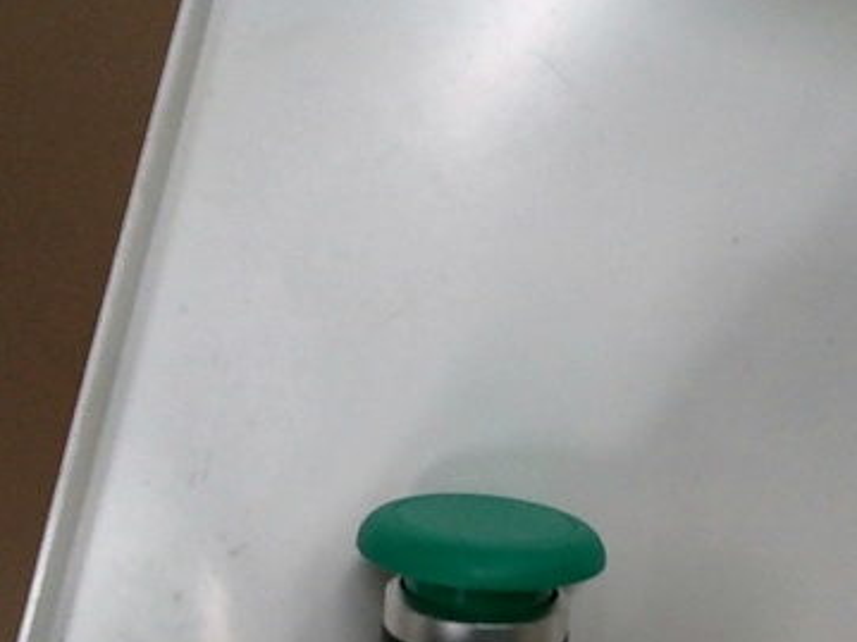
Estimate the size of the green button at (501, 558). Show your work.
Physical span ≈ 3.7 cm
Edges: (366, 558), (605, 558)
Span in pixels = 605 - 366 = 239 px
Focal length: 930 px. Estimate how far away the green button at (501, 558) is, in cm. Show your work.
Depth = focal length · physical span / span in pixels = 930 · 3.7 / 239 = 14.4 cm
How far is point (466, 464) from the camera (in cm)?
16.8
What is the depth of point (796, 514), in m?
0.173
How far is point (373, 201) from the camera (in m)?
0.165
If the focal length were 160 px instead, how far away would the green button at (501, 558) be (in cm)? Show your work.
Depth = focal length · physical span / span in pixels = 160 · 3.7 / 239 = 2.5 cm
